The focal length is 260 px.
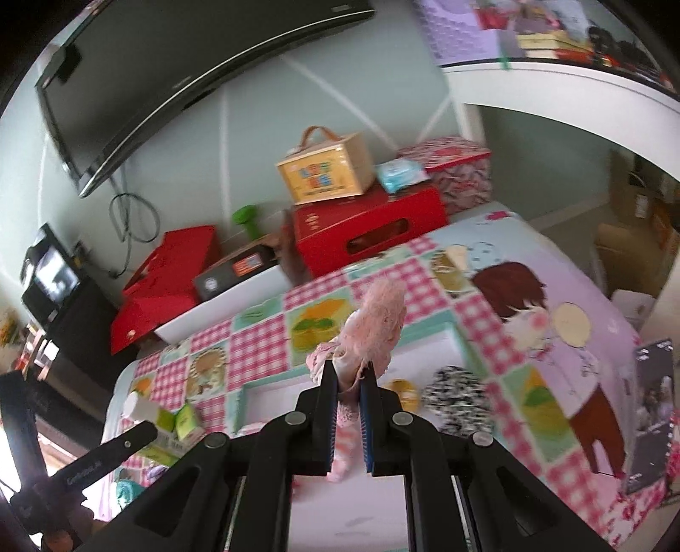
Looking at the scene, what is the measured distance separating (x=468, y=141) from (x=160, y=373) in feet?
3.215

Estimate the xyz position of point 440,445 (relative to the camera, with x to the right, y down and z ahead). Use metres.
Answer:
(0.028, 0.043, 0.064)

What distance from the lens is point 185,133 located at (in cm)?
52.5

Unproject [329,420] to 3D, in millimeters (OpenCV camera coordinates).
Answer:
(-5, 40, 79)

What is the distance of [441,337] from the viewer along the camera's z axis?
0.992 feet

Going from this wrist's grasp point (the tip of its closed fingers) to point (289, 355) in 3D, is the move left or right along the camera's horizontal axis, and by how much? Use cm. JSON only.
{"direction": "left", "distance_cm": 8.5}

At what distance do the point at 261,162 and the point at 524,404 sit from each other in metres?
0.783

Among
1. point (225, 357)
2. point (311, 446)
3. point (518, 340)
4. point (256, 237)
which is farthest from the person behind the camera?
point (256, 237)

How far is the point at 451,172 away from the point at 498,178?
391 millimetres

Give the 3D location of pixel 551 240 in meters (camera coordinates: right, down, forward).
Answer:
(0.910, -0.261, 0.864)

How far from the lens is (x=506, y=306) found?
0.300m

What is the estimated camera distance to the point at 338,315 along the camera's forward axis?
405 mm

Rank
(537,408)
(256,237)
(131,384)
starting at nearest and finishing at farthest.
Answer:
1. (537,408)
2. (131,384)
3. (256,237)

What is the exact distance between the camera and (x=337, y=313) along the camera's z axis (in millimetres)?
408

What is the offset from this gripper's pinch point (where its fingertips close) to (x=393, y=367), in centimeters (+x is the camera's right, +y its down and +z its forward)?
(5.8, 4.6, 17.8)

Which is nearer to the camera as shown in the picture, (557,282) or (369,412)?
(369,412)

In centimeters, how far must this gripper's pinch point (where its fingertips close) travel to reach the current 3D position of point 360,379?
2.2

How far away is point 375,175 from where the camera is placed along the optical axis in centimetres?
60.2

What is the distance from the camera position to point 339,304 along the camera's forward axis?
0.419 meters

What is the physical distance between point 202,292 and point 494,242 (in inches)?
23.14

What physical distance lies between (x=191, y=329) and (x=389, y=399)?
2.042 ft

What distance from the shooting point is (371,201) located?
1.807ft

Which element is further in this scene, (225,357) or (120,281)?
(120,281)

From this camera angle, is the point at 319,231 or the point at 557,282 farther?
the point at 319,231

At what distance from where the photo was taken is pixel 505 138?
2.137 feet

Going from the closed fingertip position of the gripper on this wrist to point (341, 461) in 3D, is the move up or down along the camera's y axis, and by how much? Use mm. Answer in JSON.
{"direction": "down", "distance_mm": 125}

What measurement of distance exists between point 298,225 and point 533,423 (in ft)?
1.920
